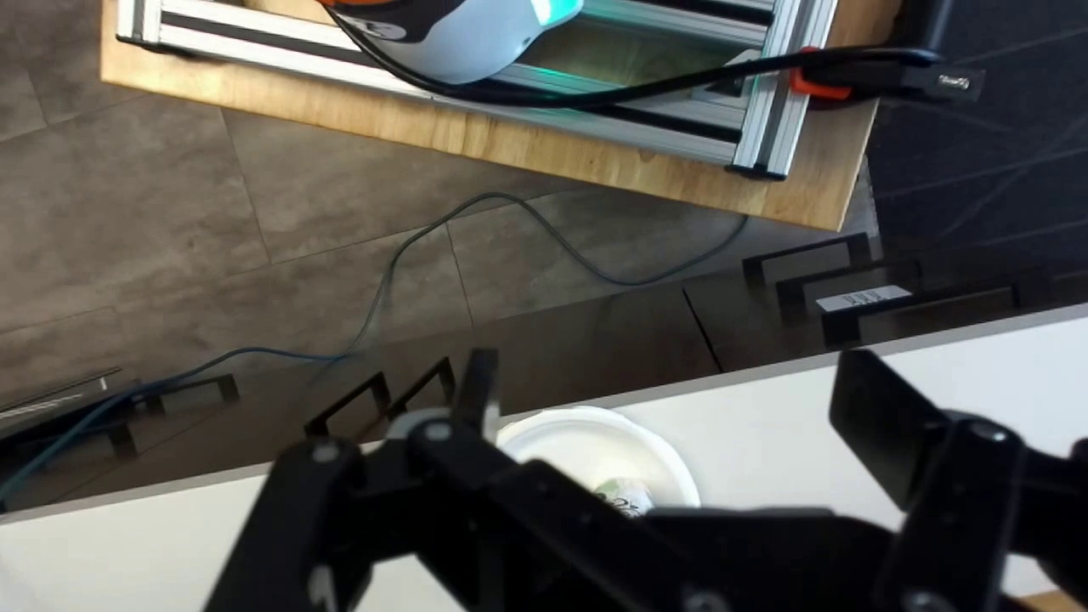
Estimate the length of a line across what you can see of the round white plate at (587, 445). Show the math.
Actual size ≈ 17.1 cm
Edges: (528, 417), (699, 501)
Size in pixels = √((699 − 528)² + (501 − 417)²) = 191 px
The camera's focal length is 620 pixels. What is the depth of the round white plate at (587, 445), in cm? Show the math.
Distance from the camera = focal length × actual size ÷ size in pixels = 620 × 17.1 ÷ 191 = 55.5 cm
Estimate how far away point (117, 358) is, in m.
1.645
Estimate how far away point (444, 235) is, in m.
1.453
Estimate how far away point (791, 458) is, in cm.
56.1
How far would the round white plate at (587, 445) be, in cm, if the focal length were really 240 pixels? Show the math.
Distance from the camera = focal length × actual size ÷ size in pixels = 240 × 17.1 ÷ 191 = 21.5 cm
